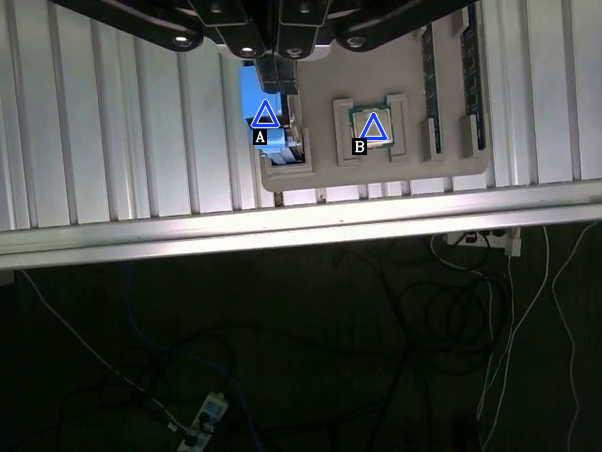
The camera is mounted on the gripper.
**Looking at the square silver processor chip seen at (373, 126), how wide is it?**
3.6 centimetres

